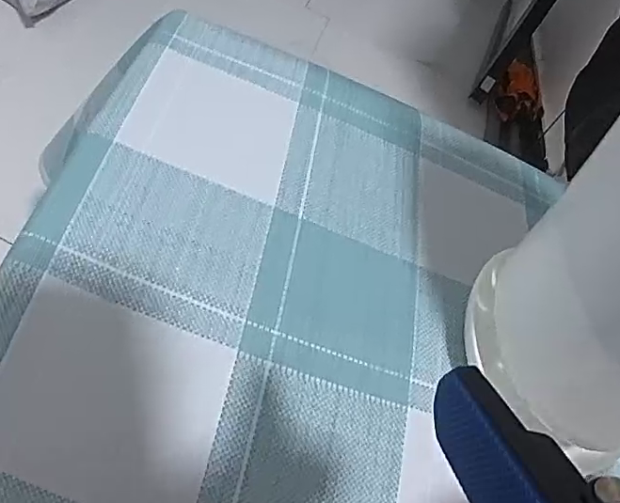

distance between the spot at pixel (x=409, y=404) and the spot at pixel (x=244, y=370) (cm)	6.9
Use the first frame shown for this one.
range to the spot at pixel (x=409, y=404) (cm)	22.3
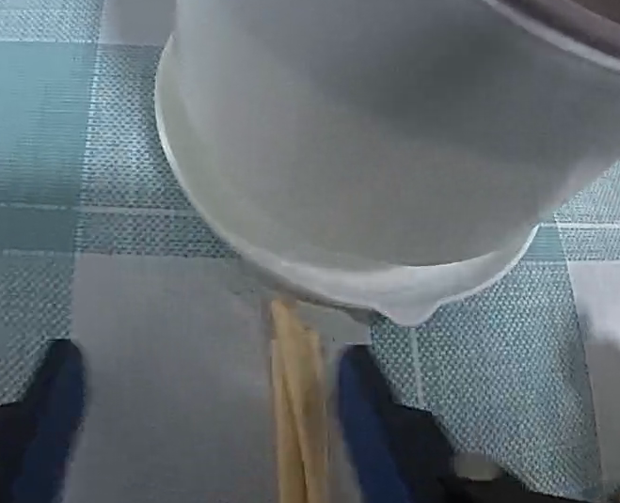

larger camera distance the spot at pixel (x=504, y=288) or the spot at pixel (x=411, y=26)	spot at pixel (x=504, y=288)
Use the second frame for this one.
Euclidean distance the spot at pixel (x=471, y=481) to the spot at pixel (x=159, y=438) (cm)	7.2
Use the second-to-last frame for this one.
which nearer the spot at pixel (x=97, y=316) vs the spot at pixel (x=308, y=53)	spot at pixel (x=97, y=316)
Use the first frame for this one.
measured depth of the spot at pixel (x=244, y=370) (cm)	20.3
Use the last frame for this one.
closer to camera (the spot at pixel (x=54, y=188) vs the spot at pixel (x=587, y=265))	spot at pixel (x=54, y=188)
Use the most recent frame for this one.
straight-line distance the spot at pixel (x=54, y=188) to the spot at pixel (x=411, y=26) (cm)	11.0
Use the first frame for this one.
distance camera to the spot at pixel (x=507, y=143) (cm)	108.6
